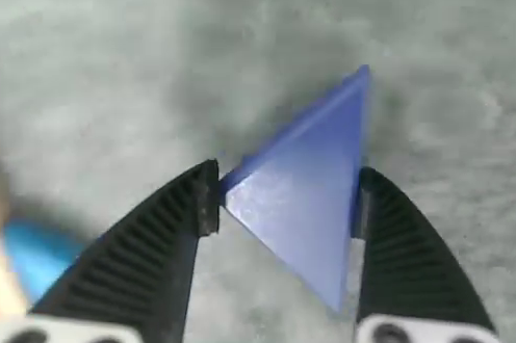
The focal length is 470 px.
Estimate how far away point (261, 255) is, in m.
0.140
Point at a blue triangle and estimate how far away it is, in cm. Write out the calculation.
Pixel: (292, 191)
Edges: (229, 173), (356, 188)
Span in pixels = √((356 − 229)² + (188 − 173)²) = 128 px
True span ≈ 3.3 cm
Depth = focal length × true span ÷ span in pixels = 470 × 3.3 ÷ 128 = 12.1 cm
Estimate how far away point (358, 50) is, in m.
0.114
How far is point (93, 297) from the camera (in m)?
0.082
